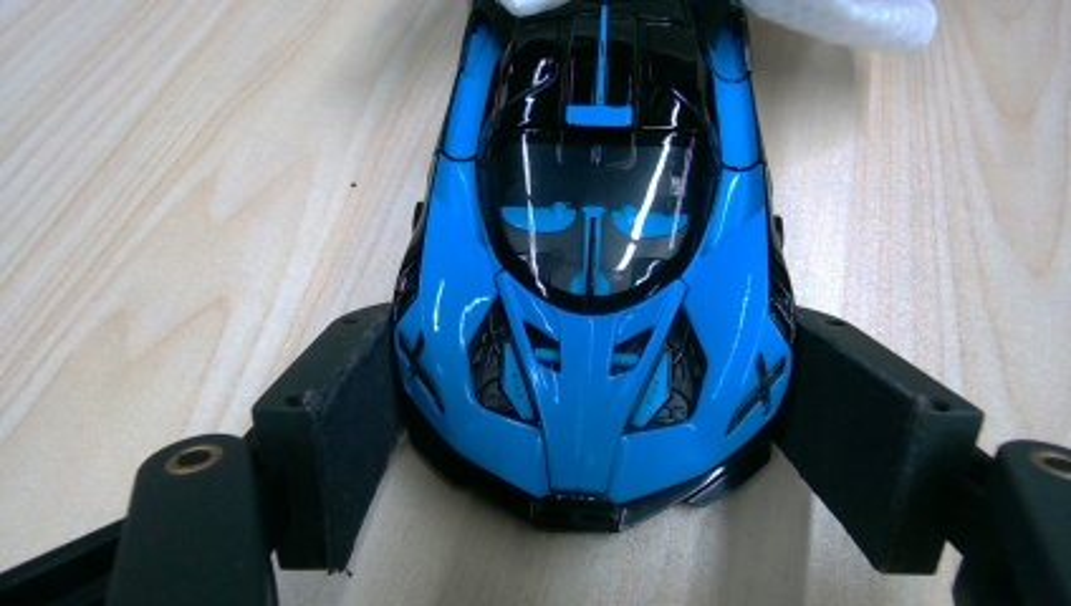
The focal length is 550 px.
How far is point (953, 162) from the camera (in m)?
0.13
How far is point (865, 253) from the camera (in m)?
0.12
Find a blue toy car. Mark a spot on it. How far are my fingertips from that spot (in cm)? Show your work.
Where the fingertips would meet: at (582, 339), depth: about 11.4 cm
Blue toy car: at (597, 311), depth: about 8.1 cm
Ahead = object depth - fingertip depth = 8.1 - 11.4 = -3.3 cm
Right of the fingertips: about 0.0 cm
Down from the fingertips: about -0.6 cm
Distance = sqrt(ahead^2 + right^2 + down^2) = sqrt((-3.3)^2 + 0.0^2 + (-0.6)^2) = 3.4 cm
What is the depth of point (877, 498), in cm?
6.7
